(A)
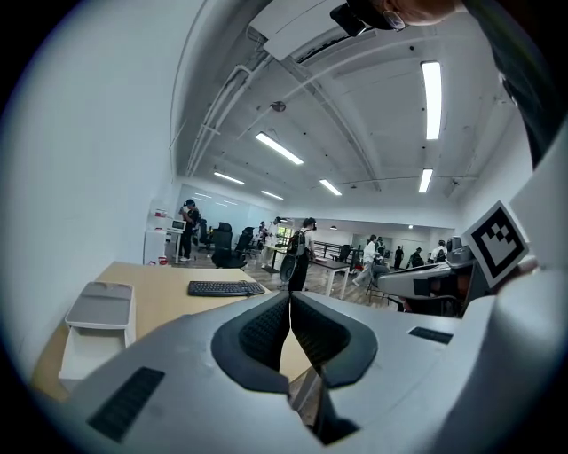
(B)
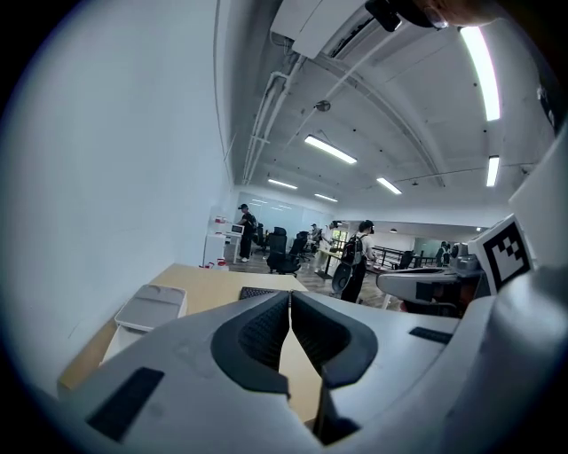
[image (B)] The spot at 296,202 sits 556 cm from the camera.
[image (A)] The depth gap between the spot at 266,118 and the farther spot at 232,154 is 181 cm.
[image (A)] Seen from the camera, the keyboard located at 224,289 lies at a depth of 68 cm.
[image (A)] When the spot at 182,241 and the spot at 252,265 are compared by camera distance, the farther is the spot at 252,265.
